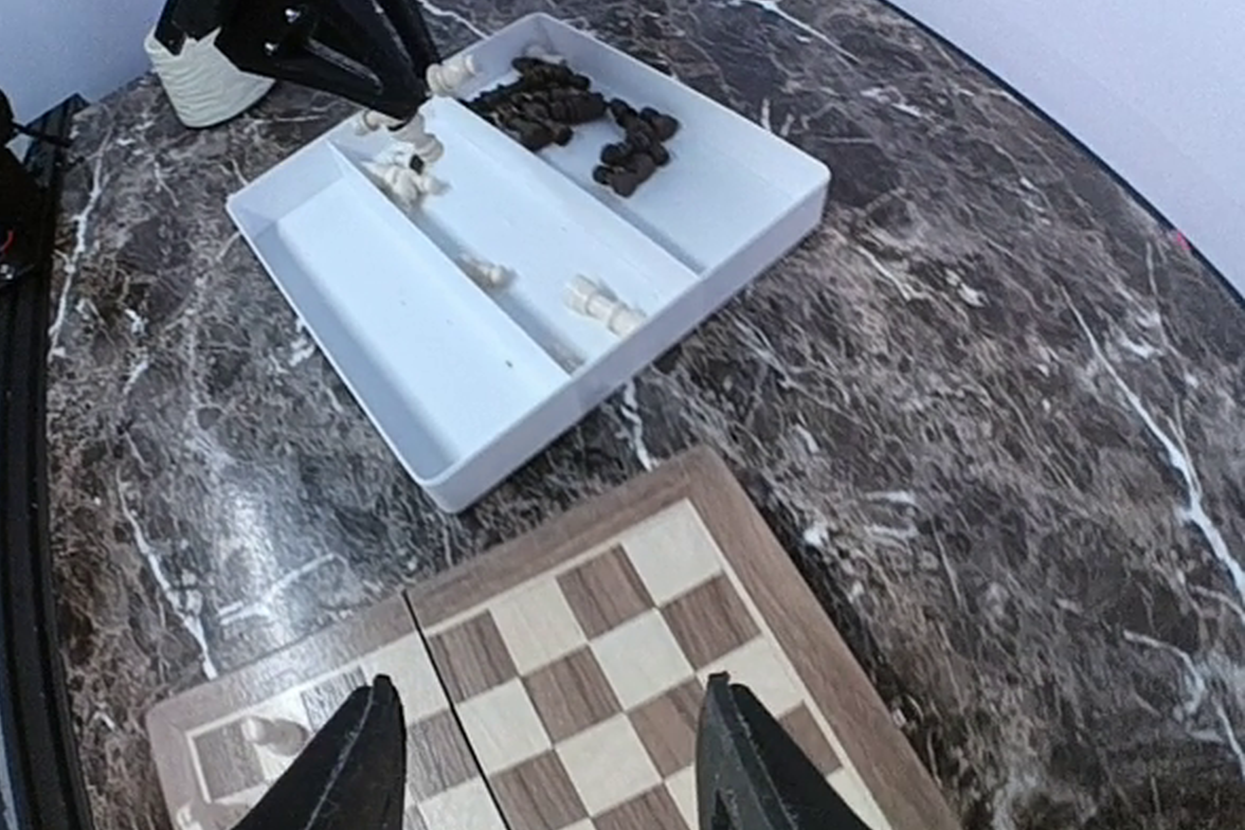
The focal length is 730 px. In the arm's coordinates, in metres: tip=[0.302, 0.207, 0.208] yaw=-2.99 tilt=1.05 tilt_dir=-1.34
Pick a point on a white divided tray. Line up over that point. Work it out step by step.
White divided tray: at (466, 373)
Going straight down, the gripper lands at: (619, 762)
Offset right in the picture ≈ -0.071 m
Offset up in the picture ≈ 0.190 m
Picture right, in the arm's axes = (cos(yaw), sin(yaw)) = (cos(-2.99), sin(-2.99)) = (-0.989, -0.151)
Picture up, in the arm's axes = (-sin(yaw), cos(yaw)) = (0.151, -0.989)
Move = offset right · picture right + offset up · picture up = -0.071 · (-0.989, -0.151) + 0.190 · (0.151, -0.989) = (0.099, -0.177) m
New position = tip + move = (0.302, 0.207) + (0.099, -0.177) = (0.401, 0.030) m
Distance to move = √(0.099² + (-0.177)²) = 0.203 m
Lined up before moving (within 0.02 m)? 0.203 ≥ 0.02, so no
